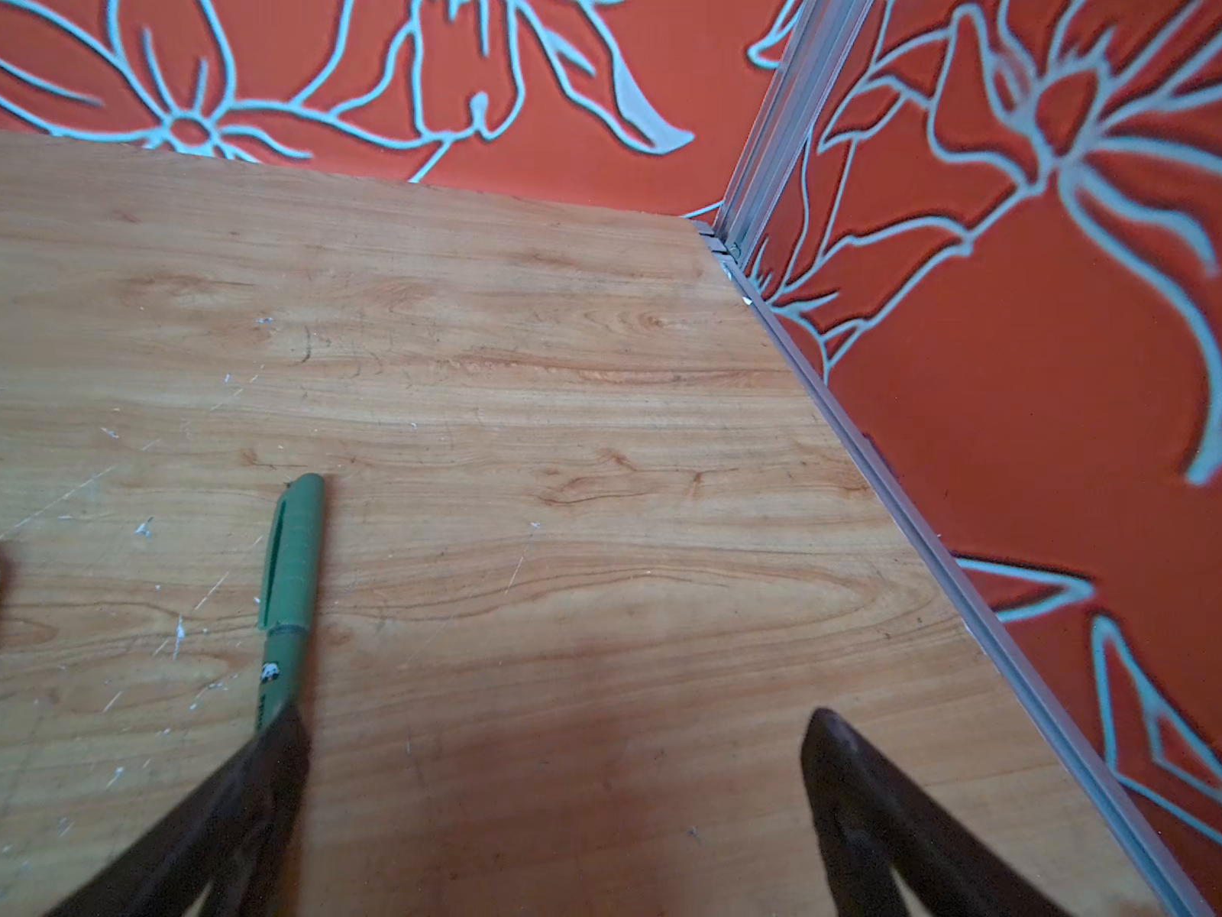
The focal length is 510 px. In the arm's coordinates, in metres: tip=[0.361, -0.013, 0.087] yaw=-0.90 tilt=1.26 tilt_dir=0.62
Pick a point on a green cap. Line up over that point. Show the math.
Green cap: pixel (294, 556)
Spot straight below the gripper: (505, 830)
Gap right in the image ≈ -0.078 m
Gap up in the image ≈ 0.068 m
Image right, in the arm's axes = (cos(yaw), sin(yaw)) = (cos(-0.90), sin(-0.90)) = (0.622, -0.783)
Image up, in the arm's axes = (-sin(yaw), cos(yaw)) = (0.783, 0.622)
Move = gap right * image right + gap up * image up = -0.078 * (0.622, -0.783) + 0.068 * (0.783, 0.622) = (0.005, 0.103) m
New position = tip + move = (0.361, -0.013) + (0.005, 0.103) = (0.366, 0.090) m
Length of the move = sqrt(0.005^2 + 0.103^2) = 0.103 m
Lined up to begin with (within 0.02 m)? 0.103 >= 0.02, so no
